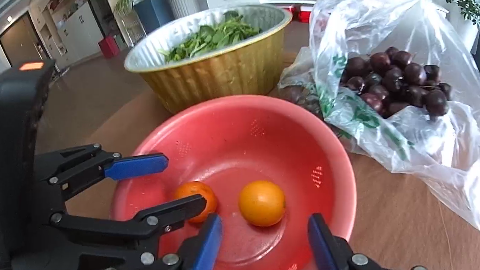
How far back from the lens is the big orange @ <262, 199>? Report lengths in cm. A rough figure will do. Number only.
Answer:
16
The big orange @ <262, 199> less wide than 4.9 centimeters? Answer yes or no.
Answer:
yes
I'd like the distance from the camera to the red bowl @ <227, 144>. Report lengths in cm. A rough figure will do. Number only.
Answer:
22
